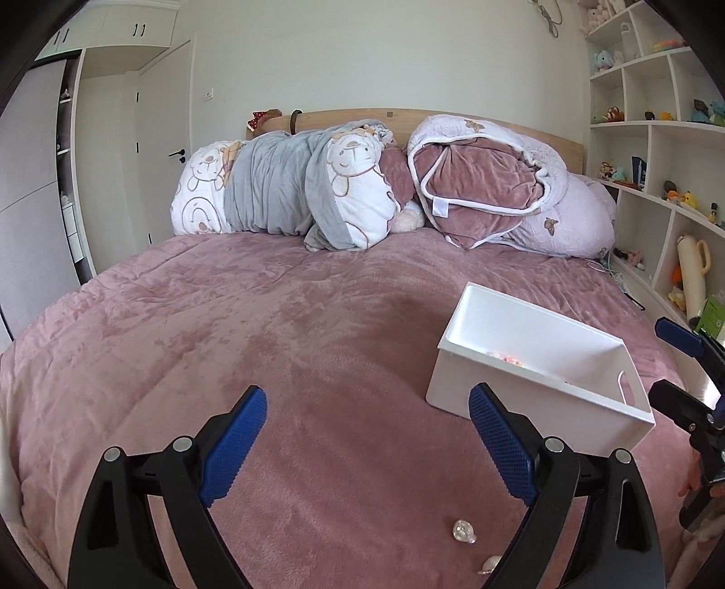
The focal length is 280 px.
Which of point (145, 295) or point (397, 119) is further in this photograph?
point (397, 119)

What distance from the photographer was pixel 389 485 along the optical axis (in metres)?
0.212

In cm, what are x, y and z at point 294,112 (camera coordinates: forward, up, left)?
(118.8, 108.7, 38.3)

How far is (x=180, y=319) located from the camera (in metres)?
0.468

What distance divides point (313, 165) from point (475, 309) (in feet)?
2.110

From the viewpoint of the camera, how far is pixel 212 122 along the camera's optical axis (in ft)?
4.493

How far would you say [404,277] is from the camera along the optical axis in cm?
55.2

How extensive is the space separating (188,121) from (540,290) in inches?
93.02

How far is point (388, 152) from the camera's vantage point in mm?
833

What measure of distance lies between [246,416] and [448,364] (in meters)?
0.227

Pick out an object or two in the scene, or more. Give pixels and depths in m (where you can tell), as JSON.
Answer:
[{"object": "pink bedspread", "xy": [227, 345], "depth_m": 0.384}, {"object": "clear heart charm", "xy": [463, 530]}, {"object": "white box", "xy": [539, 363], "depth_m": 0.377}]

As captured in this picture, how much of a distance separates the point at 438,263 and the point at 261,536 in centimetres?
62.2

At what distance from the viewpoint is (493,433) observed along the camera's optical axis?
0.087 meters

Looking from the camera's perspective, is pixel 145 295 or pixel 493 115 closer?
pixel 145 295

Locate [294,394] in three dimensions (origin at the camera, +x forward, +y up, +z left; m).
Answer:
(0.286, -0.089, 0.077)

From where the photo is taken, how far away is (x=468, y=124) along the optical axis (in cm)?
71.4

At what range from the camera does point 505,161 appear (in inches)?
29.08

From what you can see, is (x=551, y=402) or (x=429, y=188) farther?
(x=429, y=188)
